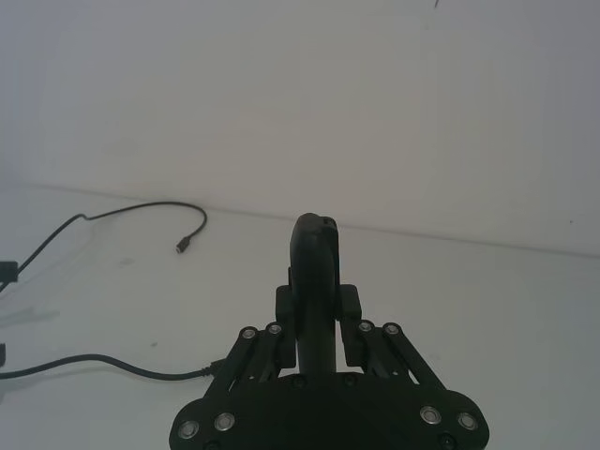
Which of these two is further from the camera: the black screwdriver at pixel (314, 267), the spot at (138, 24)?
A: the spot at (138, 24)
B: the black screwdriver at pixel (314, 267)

A

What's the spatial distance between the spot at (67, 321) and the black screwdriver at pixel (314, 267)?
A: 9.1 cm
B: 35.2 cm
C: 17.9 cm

B

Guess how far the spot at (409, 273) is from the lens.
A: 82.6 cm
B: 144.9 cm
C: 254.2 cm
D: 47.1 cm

D

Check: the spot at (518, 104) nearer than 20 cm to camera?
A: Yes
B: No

B

